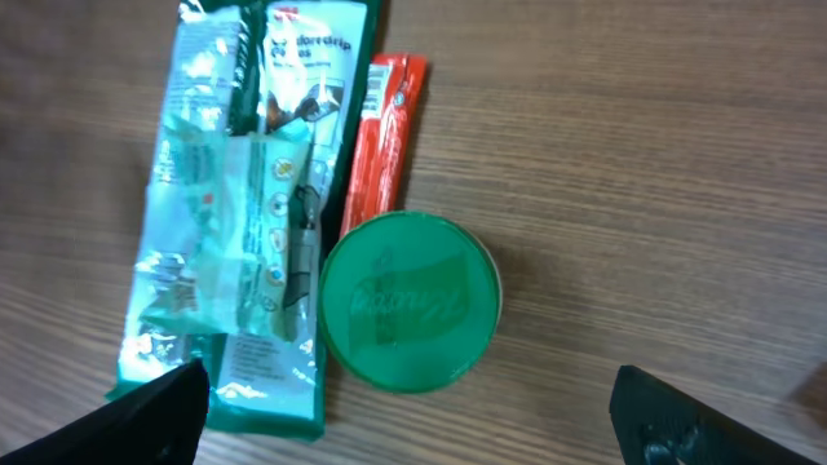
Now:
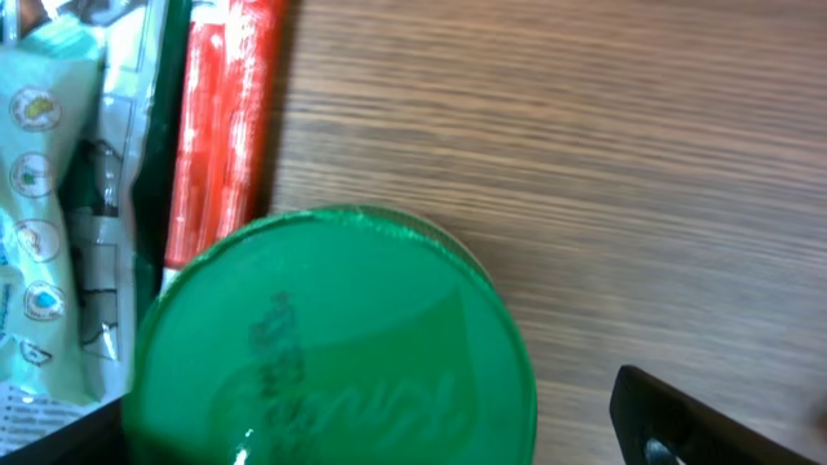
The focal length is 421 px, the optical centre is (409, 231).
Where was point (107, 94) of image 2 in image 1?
[314, 160]
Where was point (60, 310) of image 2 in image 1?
[283, 280]
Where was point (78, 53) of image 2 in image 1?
[301, 138]
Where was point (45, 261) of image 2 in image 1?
[280, 252]
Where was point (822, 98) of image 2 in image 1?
[784, 160]
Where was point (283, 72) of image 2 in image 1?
[412, 146]
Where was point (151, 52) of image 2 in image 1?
[339, 136]
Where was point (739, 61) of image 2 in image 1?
[720, 135]
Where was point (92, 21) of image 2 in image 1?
[307, 119]
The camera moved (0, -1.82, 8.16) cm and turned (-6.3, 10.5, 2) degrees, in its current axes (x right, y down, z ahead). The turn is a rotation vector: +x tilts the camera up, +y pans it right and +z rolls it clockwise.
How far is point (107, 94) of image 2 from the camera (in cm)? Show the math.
Same point in image 1: (314, 160)
Lens distortion: small
With the camera's turn undone = (314, 160) rotated by (6.3, -10.5, -2) degrees = (221, 110)
Parallax in x = 221 - 107 = 114 px
Pixels from centre = 221 - 409 = -188 px
Depth = (focal length * move right - pixels from centre * move ahead) / parallax = (421 * 0 - (-188) * 8.16) / 114 = (0 - (-1534.08)) / 114 = 1534.08 / 114 = 13.5 cm
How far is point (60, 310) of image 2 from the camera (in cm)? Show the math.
Same point in image 1: (283, 280)
Lens distortion: small
With the camera's turn undone = (283, 280) rotated by (6.3, -10.5, -2) degrees = (195, 241)
Parallax in x = 195 - 60 = 135 px
Pixels from centre = 195 - 409 = -214 px
Depth = (focal length * move right - pixels from centre * move ahead) / parallax = (421 * 0 - (-214) * 8.16) / 135 = (0 - (-1746.24)) / 135 = 1746.24 / 135 = 12.9 cm
